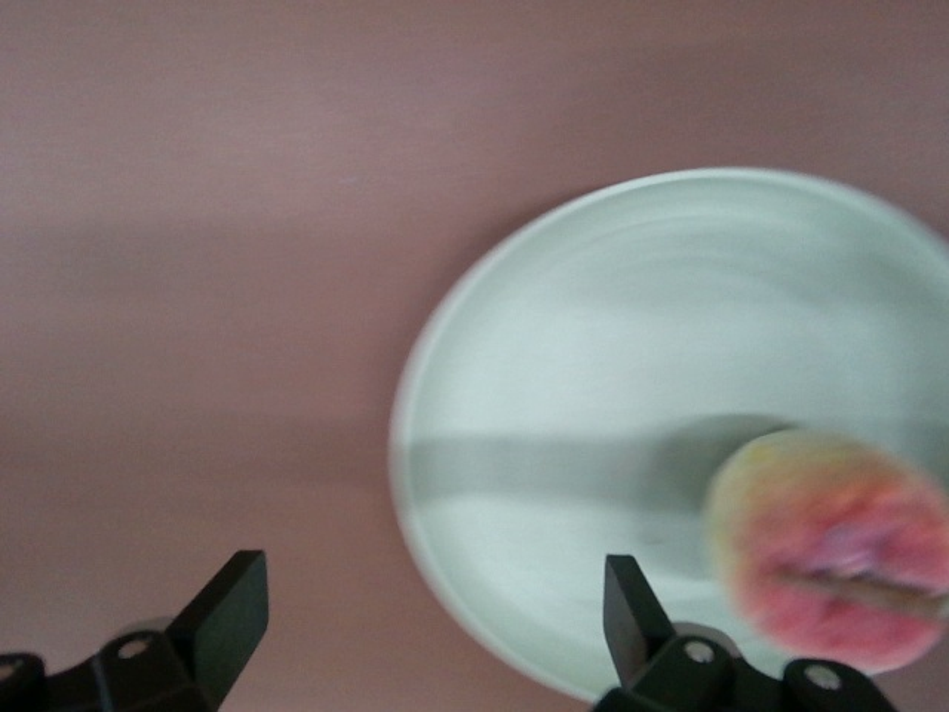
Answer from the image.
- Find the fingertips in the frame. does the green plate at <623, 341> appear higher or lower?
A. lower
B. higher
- B
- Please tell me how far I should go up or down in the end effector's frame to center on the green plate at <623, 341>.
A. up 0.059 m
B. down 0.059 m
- A
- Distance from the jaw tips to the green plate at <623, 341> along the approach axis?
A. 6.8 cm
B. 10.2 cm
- A
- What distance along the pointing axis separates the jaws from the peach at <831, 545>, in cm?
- 0.9 cm
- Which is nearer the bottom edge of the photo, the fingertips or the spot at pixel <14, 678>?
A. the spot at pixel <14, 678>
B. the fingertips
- A
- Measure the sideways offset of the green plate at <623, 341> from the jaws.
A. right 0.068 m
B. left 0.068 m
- A
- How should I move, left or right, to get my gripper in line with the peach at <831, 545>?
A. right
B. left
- A
